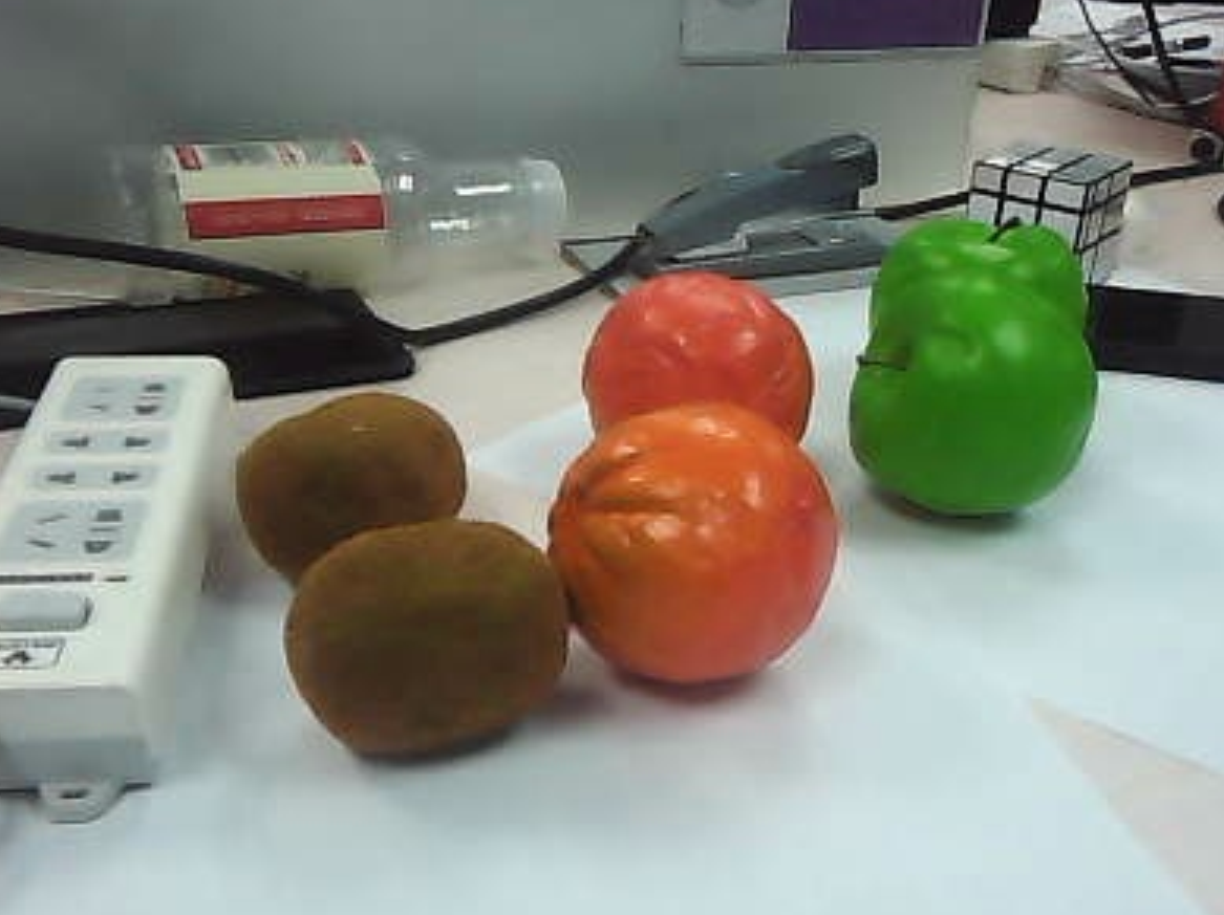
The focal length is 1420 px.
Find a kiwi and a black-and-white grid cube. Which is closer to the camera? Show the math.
Kiwi: pixel (353, 463), depth: about 40.5 cm
Black-and-white grid cube: pixel (1065, 193), depth: about 65.8 cm
Depths: 40.5 < 65.8
Closer: kiwi
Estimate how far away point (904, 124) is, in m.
0.783
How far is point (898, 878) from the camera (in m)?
0.335
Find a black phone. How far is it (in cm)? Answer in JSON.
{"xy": [1212, 338], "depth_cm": 61.7}
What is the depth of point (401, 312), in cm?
63.3
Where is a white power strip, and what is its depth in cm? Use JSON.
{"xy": [39, 674], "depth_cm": 33.0}
